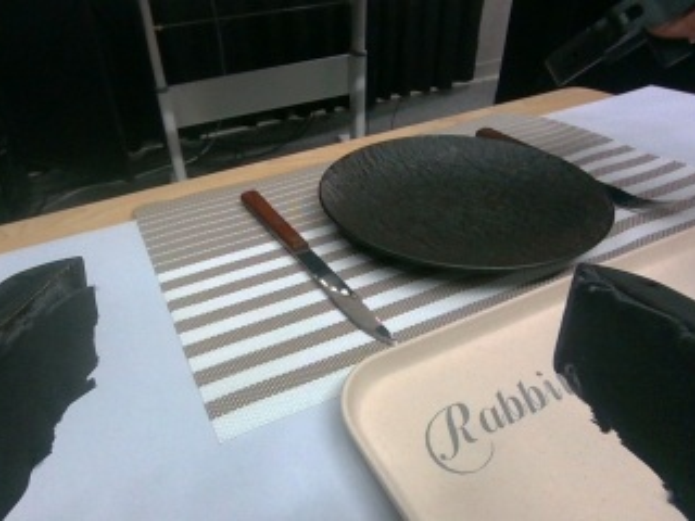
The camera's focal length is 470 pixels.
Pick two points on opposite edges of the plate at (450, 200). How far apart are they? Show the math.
Physical size ≈ 20.2 cm
Edges: (322, 201), (609, 201)
Size in the image = 609 − 322 = 287 px
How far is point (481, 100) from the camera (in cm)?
238.6
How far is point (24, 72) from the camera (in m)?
1.55
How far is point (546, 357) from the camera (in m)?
0.25
